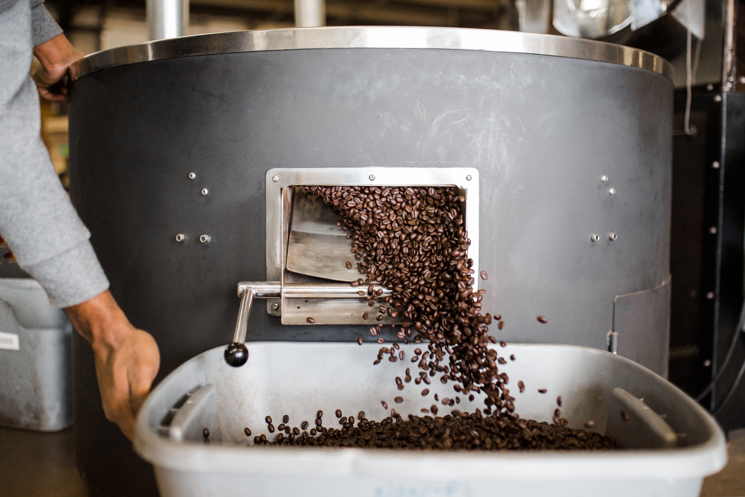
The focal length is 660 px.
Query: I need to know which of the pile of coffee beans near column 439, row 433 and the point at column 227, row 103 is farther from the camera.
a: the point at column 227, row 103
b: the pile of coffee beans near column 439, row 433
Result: a
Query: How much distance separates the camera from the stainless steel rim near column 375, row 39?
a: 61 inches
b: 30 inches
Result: b
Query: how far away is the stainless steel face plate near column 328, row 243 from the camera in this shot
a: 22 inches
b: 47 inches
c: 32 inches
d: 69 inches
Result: c
